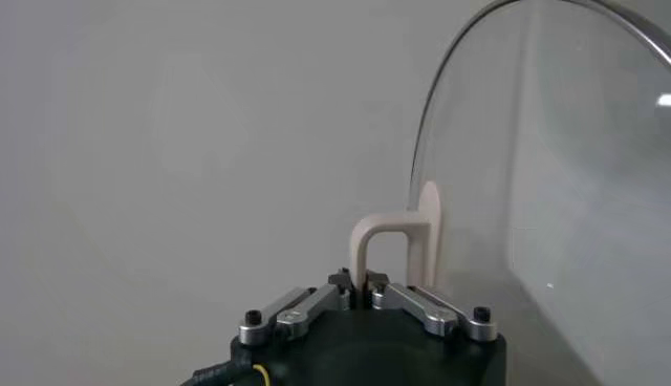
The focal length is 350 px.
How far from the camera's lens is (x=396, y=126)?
0.566 meters

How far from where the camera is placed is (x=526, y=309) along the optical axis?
0.613 metres

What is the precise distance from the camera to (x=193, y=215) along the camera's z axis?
0.638m

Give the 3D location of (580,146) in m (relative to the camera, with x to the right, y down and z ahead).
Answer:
(0.276, -0.057, 0.390)

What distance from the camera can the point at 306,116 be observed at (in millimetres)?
570

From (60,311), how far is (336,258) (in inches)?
24.30

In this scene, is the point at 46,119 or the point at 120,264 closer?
the point at 46,119

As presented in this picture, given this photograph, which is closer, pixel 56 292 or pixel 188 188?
pixel 188 188

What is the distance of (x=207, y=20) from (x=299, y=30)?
0.146 m

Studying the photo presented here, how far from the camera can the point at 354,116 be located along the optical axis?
56.6 centimetres

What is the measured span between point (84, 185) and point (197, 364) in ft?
1.432

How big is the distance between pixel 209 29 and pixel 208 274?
440mm

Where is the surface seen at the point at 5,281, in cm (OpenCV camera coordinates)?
(-70.8, 18.1, 72.6)

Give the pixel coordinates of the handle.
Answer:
(383, 236)

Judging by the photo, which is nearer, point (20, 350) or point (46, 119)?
point (46, 119)

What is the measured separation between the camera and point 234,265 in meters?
0.666

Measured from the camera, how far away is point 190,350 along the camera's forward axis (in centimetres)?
73.9

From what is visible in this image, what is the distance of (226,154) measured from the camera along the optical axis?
0.598 meters
